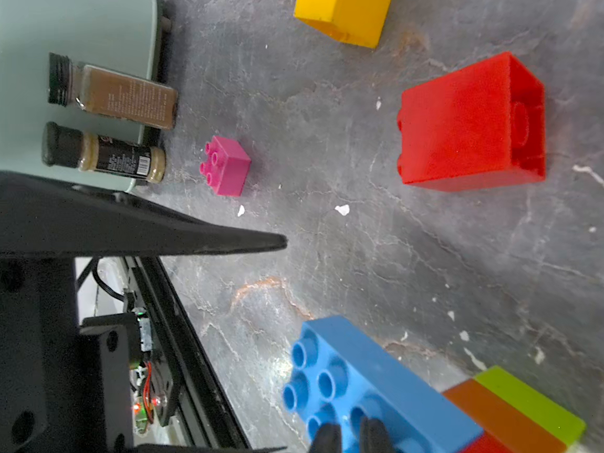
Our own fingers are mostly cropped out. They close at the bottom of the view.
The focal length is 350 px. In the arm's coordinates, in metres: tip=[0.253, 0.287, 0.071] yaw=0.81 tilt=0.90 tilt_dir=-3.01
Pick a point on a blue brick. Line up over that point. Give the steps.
Blue brick: at (348, 383)
Going straight down, the gripper lands at: (370, 428)
Error right in the image ~ -0.011 m
Error up in the image ~ 0.009 m
Image right, in the arm's axes = (cos(yaw), sin(yaw)) = (cos(0.81), sin(0.81)) = (0.689, 0.724)
Image up, in the arm's axes = (-sin(yaw), cos(yaw)) = (-0.724, 0.689)
Move = error right * image right + error up * image up = -0.011 * (0.689, 0.724) + 0.009 * (-0.724, 0.689) = (-0.014, -0.002) m
New position = tip + move = (0.253, 0.287) + (-0.014, -0.002) = (0.239, 0.285) m
Length of the move = sqrt((-0.014)**2 + (-0.002)**2) = 0.014 m
Lined up before the move (within 0.02 m)? 0.014 < 0.02, so yes
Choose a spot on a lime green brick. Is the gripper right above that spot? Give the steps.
Lime green brick: at (534, 404)
Going straight down, the gripper lands at: (370, 428)
Error right in the image ~ 0.028 m
Error up in the image ~ 0.001 m
Image right, in the arm's axes = (cos(yaw), sin(yaw)) = (cos(0.81), sin(0.81)) = (0.689, 0.724)
Image up, in the arm's axes = (-sin(yaw), cos(yaw)) = (-0.724, 0.689)
Move = error right * image right + error up * image up = 0.028 * (0.689, 0.724) + 0.001 * (-0.724, 0.689) = (0.019, 0.021) m
New position = tip + move = (0.253, 0.287) + (0.019, 0.021) = (0.272, 0.308) m
Length of the move = sqrt(0.019**2 + 0.021**2) = 0.028 m
Lined up (within 0.02 m)? 0.028 >= 0.02, so no
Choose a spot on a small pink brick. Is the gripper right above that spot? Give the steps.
Small pink brick: at (226, 166)
Going straight down, the gripper lands at: (370, 428)
Error right in the image ~ -0.176 m
Error up in the image ~ 0.105 m
Image right, in the arm's axes = (cos(yaw), sin(yaw)) = (cos(0.81), sin(0.81)) = (0.689, 0.724)
Image up, in the arm's axes = (-sin(yaw), cos(yaw)) = (-0.724, 0.689)
Move = error right * image right + error up * image up = -0.176 * (0.689, 0.724) + 0.105 * (-0.724, 0.689) = (-0.197, -0.055) m
New position = tip + move = (0.253, 0.287) + (-0.197, -0.055) = (0.056, 0.232) m
Length of the move = sqrt((-0.197)**2 + (-0.055)**2) = 0.205 m
Lined up (within 0.02 m)? 0.205 >= 0.02, so no
